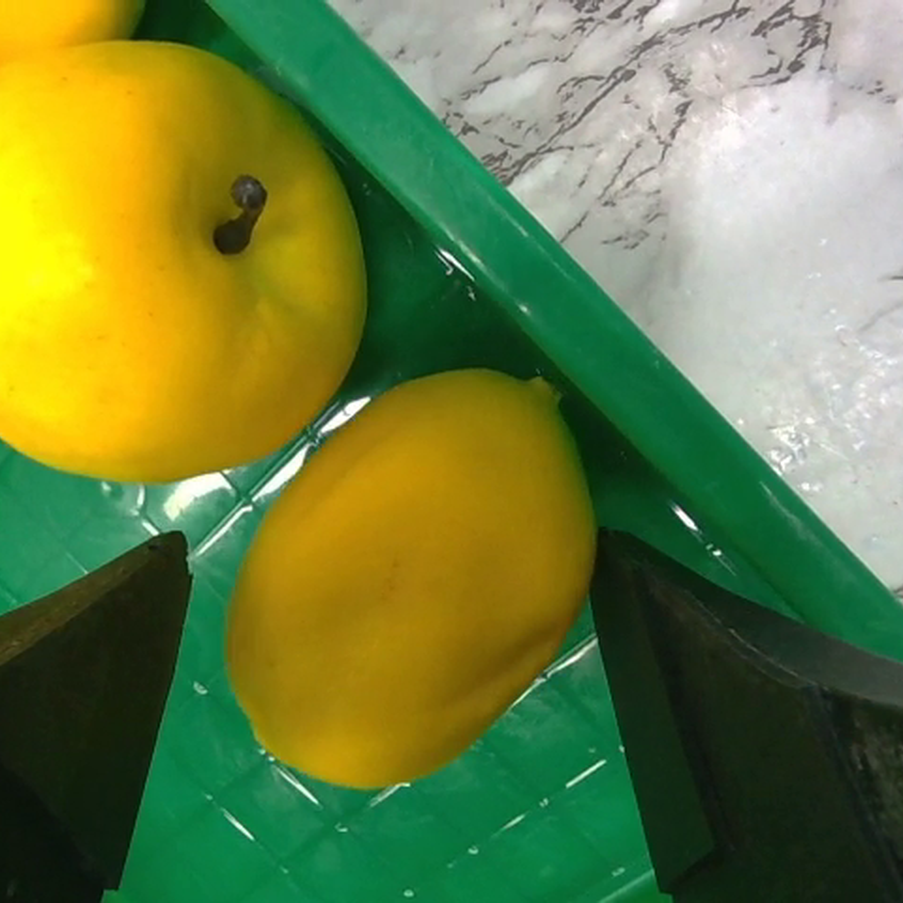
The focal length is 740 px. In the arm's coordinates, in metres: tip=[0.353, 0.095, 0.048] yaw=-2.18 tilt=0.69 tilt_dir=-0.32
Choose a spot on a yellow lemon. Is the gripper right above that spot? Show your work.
Yellow lemon: at (412, 578)
Going straight down, the gripper lands at: (392, 553)
Error right in the picture ≈ 0.013 m
Error up in the picture ≈ 0.008 m (measured parallel to the ground, though from here the point appears below the landing spot)
Picture right, in the arm's axes = (cos(yaw), sin(yaw)) = (cos(-2.18), sin(-2.18)) = (-0.572, -0.820)
Picture up, in the arm's axes = (-sin(yaw), cos(yaw)) = (0.820, -0.572)
Move = error right · picture right + error up · picture up = 0.013 · (-0.572, -0.820) + 0.008 · (0.820, -0.572) = (-0.001, -0.015) m
Target = tip + move = (0.353, 0.095) + (-0.001, -0.015) = (0.352, 0.080) m
Distance to move = √((-0.001)² + (-0.015)²) = 0.015 m
Lined up (within 0.02 m)? 0.015 < 0.02, so yes
